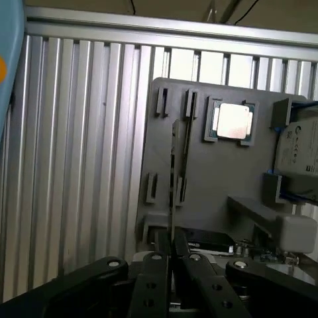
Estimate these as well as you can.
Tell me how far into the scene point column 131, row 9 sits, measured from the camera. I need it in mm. 1154 millimeters
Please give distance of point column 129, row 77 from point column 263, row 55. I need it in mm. 181 millimeters
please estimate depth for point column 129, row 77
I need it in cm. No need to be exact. 34 centimeters
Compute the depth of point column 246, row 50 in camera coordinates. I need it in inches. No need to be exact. 14 inches
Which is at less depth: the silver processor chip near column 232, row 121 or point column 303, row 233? Point column 303, row 233
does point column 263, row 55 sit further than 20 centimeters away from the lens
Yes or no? Yes
